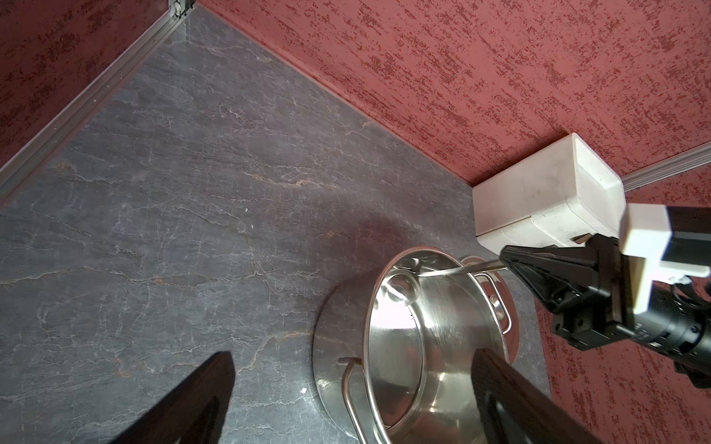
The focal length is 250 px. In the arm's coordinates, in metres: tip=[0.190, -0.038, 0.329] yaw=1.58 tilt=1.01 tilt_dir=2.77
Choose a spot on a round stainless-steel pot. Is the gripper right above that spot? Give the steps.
Round stainless-steel pot: at (403, 327)
Where the gripper would land: (236, 349)
Error right in the picture ≈ 0.303 m
Error up in the picture ≈ 0.034 m
Picture right, in the arm's axes = (cos(yaw), sin(yaw)) = (cos(1.58), sin(1.58)) = (-0.009, 1.000)
Picture up, in the arm's axes = (-sin(yaw), cos(yaw)) = (-1.000, -0.009)
Move = error right × picture right + error up × picture up = 0.303 × (-0.009, 1.000) + 0.034 × (-1.000, -0.009) = (-0.037, 0.303) m
Goal = tip + move = (0.190, -0.038) + (-0.037, 0.303) = (0.153, 0.265) m
Distance to move = √((-0.037)² + 0.303²) = 0.305 m
Lined up (within 0.02 m)? 0.305 ≥ 0.02, so no
